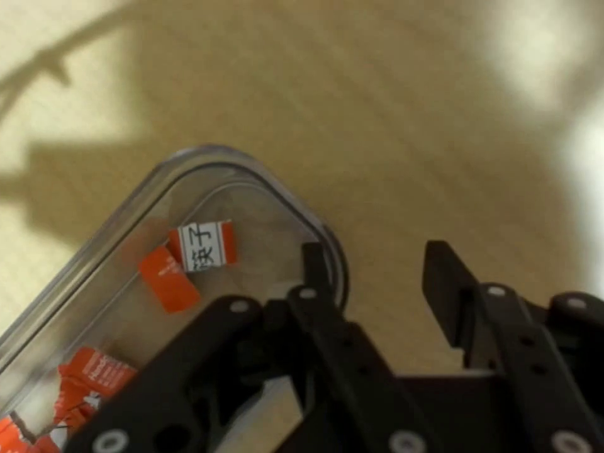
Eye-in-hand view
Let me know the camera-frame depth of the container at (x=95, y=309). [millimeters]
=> The depth is 210 mm.
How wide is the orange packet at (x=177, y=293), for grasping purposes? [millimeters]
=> I'd put it at 15 mm.
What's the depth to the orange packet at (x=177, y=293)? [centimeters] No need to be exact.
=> 20 cm or so.
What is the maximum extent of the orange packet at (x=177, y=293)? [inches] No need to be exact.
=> around 1 in
